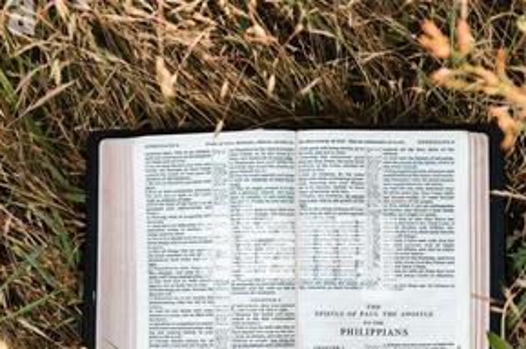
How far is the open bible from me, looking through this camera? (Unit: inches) 44.8 in
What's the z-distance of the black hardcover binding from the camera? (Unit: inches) 44.9 in
